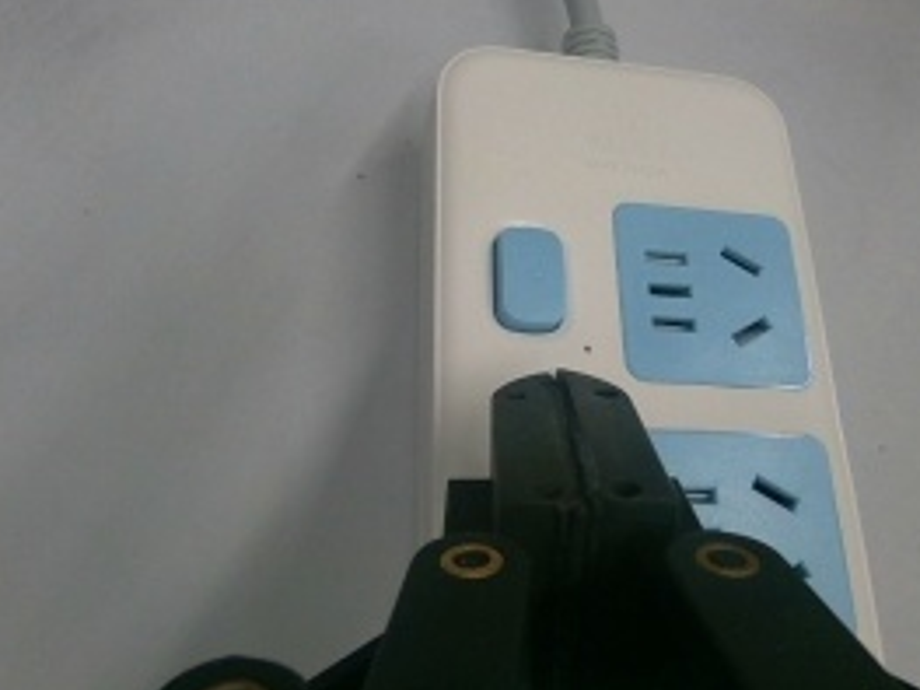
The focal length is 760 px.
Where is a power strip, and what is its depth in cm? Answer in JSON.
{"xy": [620, 257], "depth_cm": 13.1}
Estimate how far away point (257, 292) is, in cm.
14.8
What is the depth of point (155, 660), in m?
0.123
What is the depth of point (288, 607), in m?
0.129
